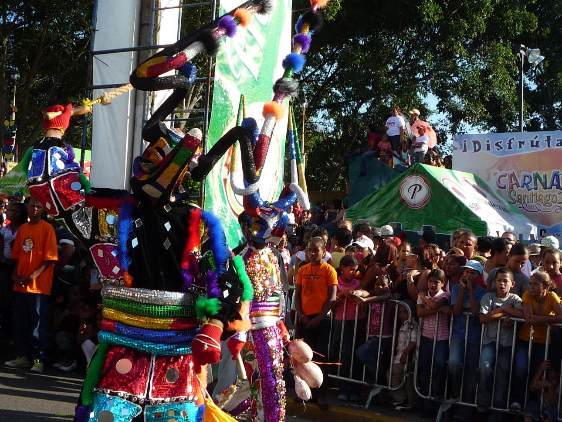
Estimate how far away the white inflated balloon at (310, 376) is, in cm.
515.2
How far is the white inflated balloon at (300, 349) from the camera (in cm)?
512.1
